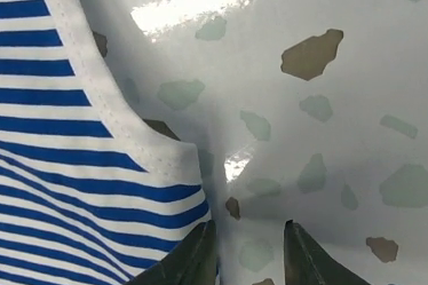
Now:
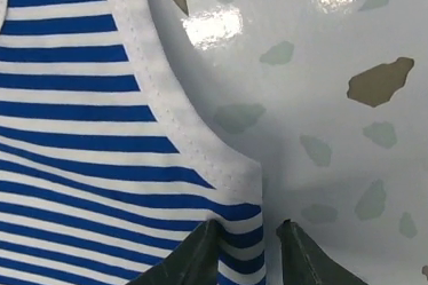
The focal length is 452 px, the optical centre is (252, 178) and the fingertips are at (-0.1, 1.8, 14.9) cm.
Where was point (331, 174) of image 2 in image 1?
[272, 148]
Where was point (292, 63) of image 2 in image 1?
[226, 38]
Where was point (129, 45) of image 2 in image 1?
[62, 29]
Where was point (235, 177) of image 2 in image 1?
[165, 161]
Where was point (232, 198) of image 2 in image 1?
[165, 181]
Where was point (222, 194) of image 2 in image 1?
[155, 177]
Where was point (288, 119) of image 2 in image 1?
[227, 95]
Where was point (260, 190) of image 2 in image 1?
[197, 170]
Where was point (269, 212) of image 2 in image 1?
[216, 189]
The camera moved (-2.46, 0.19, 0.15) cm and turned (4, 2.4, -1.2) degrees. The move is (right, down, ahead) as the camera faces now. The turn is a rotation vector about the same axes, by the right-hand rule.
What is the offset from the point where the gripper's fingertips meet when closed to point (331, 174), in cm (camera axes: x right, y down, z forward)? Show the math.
Match in image 1: (272, 148)
Lens distortion: small
Without the rotation = (272, 148) rotated by (-4, -2.4, 1.2) degrees = (253, 180)
Parallax in x = 253 - 331 = -78 px
Pixels from centre = 253 - 252 = 1 px
Depth = (focal length * move right - pixels from centre * move ahead) / parallax = (452 * (-2.46) - 1 * 0.15) / (-78) = (-1111.92 - 0.15) / (-78) = -1112.07 / (-78) = 14.3 cm
Right of the camera = (x - centre x) * depth / focal length = (331 - 252) * 14.3 / 452 = 2.5 cm
Down from the camera = (y - centre y) * depth / focal length = (174 - 178) * 14.3 / 452 = -0.1 cm
Offset = (right, down, depth) - fingertips = (2.5, -0.1, 14.3) - (-0.1, 1.8, 14.9) = (2.6, -1.9, -0.6) cm
If I closed now, would that point be between the fingertips? maybe
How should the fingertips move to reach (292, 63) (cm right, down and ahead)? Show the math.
Match in image 1: (226, 38)
Lens distortion: small
Without the rotation = (226, 38) rotated by (-4, -2.4, 1.2) degrees = (210, 71)
Parallax in x = 210 - 292 = -82 px
Pixels from centre = 210 - 252 = -42 px
Depth = (focal length * move right - pixels from centre * move ahead) / parallax = (452 * (-2.46) - (-42) * 0.15) / (-82) = (-1111.92 - (-6.3)) / (-82) = -1105.62 / (-82) = 13.5 cm
Right of the camera = (x - centre x) * depth / focal length = (292 - 252) * 13.5 / 452 = 1.2 cm
Down from the camera = (y - centre y) * depth / focal length = (63 - 178) * 13.5 / 452 = -3.4 cm
Offset = (right, down, depth) - fingertips = (1.2, -3.4, 13.5) - (-0.1, 1.8, 14.9) = (1.3, -5.2, -1.4) cm
If I closed now, would that point be between the fingertips? no
